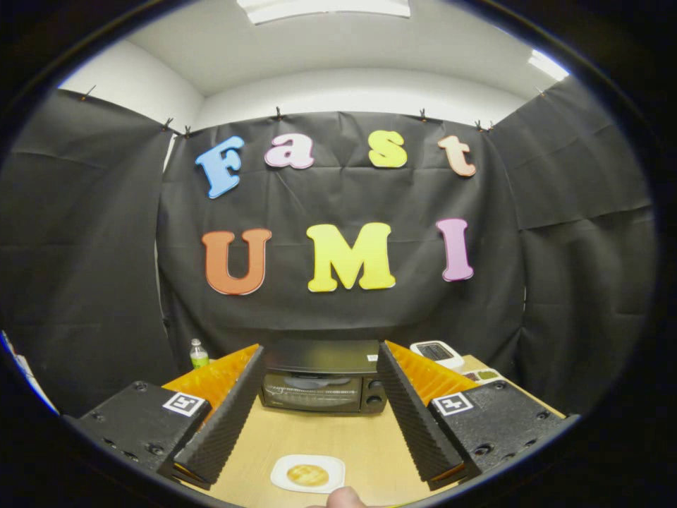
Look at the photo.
The 3D distance between the toaster oven at x=323, y=384 and the point at x=140, y=297 comes to 87.5 centimetres.
From the lens, the toaster oven at x=323, y=384 is about 48.6 centimetres away.
Seen from the camera, the point at x=140, y=297 lies at a depth of 69.1 centimetres.
The point at x=380, y=137 sits 103.7 centimetres from the camera.
The camera's distance to the point at x=352, y=257 is greater than its distance to the point at x=289, y=395 by 48.8 centimetres.
The distance between the lens and the point at x=389, y=210 is 99.8 centimetres.
The depth at the point at x=232, y=102 is 114.3 centimetres.
The point at x=289, y=395 and the point at x=352, y=257 are 66.7 centimetres apart.
